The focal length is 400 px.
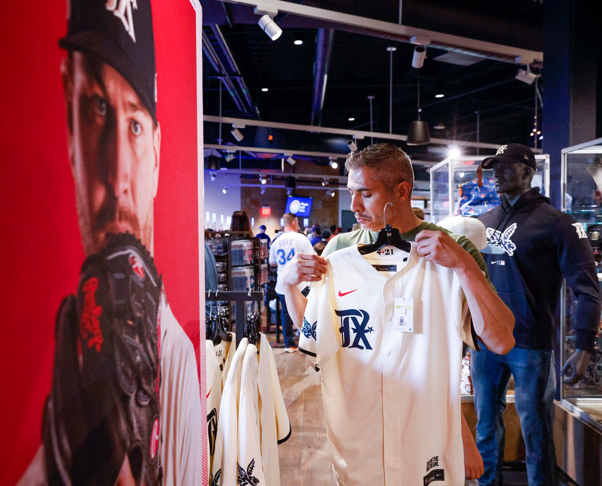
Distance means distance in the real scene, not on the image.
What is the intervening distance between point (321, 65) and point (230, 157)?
4.86 metres

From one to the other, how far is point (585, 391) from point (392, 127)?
398 inches

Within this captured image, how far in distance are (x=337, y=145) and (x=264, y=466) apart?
11.3 metres

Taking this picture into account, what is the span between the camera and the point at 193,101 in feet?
3.82

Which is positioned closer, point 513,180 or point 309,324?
point 309,324

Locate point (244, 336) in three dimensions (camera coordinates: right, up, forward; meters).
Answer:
(-0.26, -0.43, 1.84)

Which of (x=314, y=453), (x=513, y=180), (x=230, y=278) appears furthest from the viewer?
(x=230, y=278)

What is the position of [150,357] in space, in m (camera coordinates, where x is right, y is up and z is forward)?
(-0.31, -0.24, 0.81)

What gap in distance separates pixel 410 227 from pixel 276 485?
1312 millimetres

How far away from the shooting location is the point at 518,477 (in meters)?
2.82

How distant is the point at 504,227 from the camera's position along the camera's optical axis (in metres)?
2.49

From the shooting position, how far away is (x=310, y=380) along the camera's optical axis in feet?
15.8

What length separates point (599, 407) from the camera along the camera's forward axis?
278 cm

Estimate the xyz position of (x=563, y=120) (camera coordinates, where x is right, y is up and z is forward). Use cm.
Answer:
(218, 102, 329)

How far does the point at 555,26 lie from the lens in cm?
343

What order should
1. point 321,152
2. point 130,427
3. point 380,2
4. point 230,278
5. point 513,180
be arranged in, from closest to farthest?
point 130,427 < point 513,180 < point 380,2 < point 230,278 < point 321,152

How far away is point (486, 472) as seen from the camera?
8.03 feet

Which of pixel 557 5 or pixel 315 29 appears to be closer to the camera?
pixel 557 5

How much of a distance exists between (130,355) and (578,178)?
10.8ft

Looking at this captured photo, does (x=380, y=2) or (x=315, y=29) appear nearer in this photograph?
(x=380, y=2)

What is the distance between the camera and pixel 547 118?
11.5 ft

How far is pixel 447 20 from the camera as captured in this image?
439 cm

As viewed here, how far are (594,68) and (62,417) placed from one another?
4.17 metres
